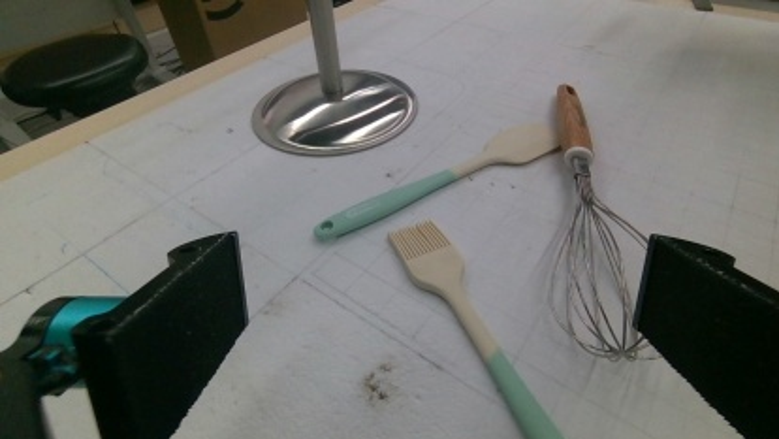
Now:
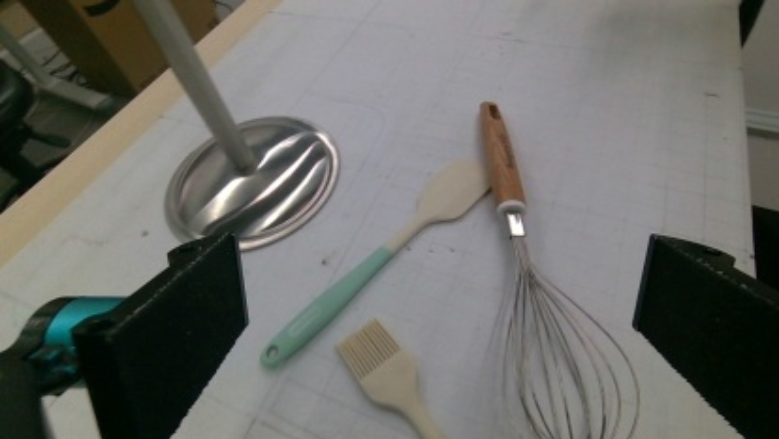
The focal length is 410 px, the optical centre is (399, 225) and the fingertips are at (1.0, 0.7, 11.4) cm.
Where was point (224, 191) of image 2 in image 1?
[310, 112]
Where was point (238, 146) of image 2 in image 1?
[334, 78]
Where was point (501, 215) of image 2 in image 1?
[567, 160]
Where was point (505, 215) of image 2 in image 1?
[572, 160]
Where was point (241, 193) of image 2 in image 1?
[325, 115]
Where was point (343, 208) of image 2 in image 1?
[414, 141]
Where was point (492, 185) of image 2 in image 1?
[561, 143]
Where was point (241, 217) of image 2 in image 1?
[322, 132]
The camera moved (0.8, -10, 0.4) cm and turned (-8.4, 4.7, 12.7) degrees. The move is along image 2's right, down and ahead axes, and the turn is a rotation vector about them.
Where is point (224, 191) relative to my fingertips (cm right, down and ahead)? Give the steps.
In image 1: (310, 112)
Lens distortion: small
Corrected for the turn = (310, 112) rotated by (8.4, -4.7, -12.7) degrees = (237, 69)
Parallax in y = 69 - 191 = -122 px
Pixels from centre = 69 - 225 = -156 px
Depth = (focal length · move down - pixels from centre · move ahead) / parallax = (410 · (-10) - (-156) · 0.4) / (-122) = (-4100 - (-62.4)) / (-122) = -4037.6 / (-122) = 33.1 cm
Right of the camera = (x - centre x) · depth / focal length = (224 - 399) · 33.1 / 410 = -14.1 cm
Down from the camera = (y - centre y) · depth / focal length = (191 - 225) · 33.1 / 410 = -2.7 cm
Offset = (right, down, depth) - fingertips = (-14.1, -2.7, 33.1) - (1.0, 0.7, 11.4) = (-15.1, -3.4, 21.7) cm
Between the fingers? no
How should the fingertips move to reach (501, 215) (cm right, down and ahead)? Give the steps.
In image 1: (567, 160)
Lens distortion: small
Corrected for the turn = (567, 160) rotated by (8.4, -4.7, -12.7) degrees = (510, 67)
Parallax in y = 67 - 215 = -148 px
Pixels from centre = 67 - 225 = -158 px
Depth = (focal length · move down - pixels from centre · move ahead) / parallax = (410 · (-10) - (-158) · 0.4) / (-148) = (-4100 - (-63.2)) / (-148) = -4036.8 / (-148) = 27.3 cm
Right of the camera = (x - centre x) · depth / focal length = (501 - 399) · 27.3 / 410 = 6.8 cm
Down from the camera = (y - centre y) · depth / focal length = (215 - 225) · 27.3 / 410 = -0.7 cm
Offset = (right, down, depth) - fingertips = (6.8, -0.7, 27.3) - (1.0, 0.7, 11.4) = (5.8, -1.4, 15.9) cm
Between the fingers? no
